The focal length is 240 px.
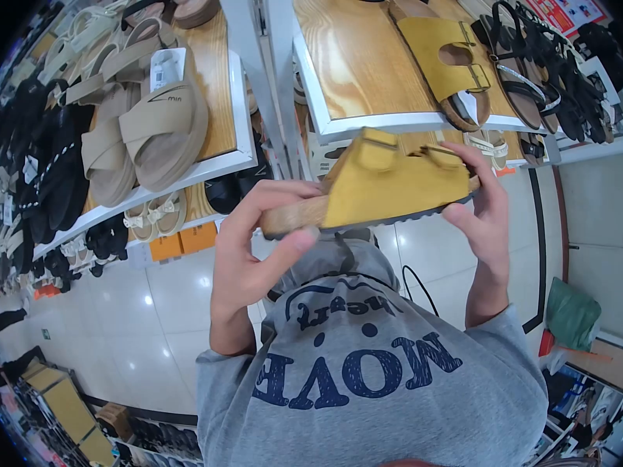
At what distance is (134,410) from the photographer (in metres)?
1.382

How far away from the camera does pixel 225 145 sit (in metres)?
0.230

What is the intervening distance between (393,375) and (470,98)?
0.337 metres

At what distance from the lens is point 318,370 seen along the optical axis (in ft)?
0.812

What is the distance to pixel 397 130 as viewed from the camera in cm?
25.5

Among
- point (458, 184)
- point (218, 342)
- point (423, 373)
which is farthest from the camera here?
point (218, 342)

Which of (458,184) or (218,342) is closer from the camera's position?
(458,184)

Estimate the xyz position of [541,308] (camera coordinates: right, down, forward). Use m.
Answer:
(2.320, 0.734, 1.481)

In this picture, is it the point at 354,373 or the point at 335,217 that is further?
the point at 354,373

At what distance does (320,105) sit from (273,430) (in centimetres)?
34.8

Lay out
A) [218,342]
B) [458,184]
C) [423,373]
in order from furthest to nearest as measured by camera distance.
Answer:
[218,342]
[423,373]
[458,184]

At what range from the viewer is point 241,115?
23.3 cm

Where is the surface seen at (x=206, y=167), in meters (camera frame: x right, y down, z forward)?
(-0.112, -0.071, 0.233)

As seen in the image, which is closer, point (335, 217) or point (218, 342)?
point (335, 217)

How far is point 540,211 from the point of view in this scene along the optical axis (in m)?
1.502

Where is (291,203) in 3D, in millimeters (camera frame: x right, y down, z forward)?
(-16, -24, 194)

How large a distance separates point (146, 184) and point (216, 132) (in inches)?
3.63

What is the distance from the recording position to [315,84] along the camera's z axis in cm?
23.2

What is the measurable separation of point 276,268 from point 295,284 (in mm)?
309

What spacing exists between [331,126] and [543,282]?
270.7cm

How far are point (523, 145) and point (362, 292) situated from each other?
36.75 inches

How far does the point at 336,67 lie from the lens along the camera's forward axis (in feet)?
0.767

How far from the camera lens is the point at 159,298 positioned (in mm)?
1399
